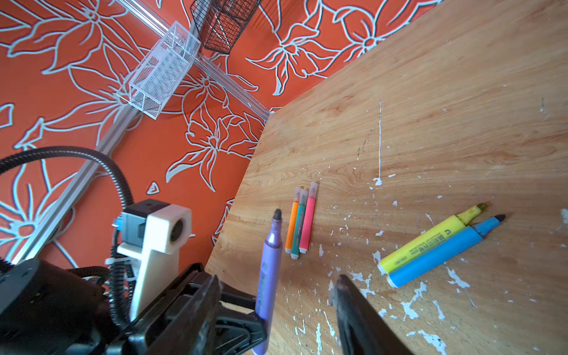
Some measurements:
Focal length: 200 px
Horizontal move in the image needed to bring the blue pen @ 472,234 to the purple pen @ 273,243: left.
For the orange pen @ 296,194 to end up where the yellow pen @ 446,228 is, the camera-frame move is 0.135 metres to the right, 0.009 metres down and 0.235 metres back.
Pushing the orange pen @ 296,194 to the blue pen @ 472,234 moves it, in depth from the camera, closer
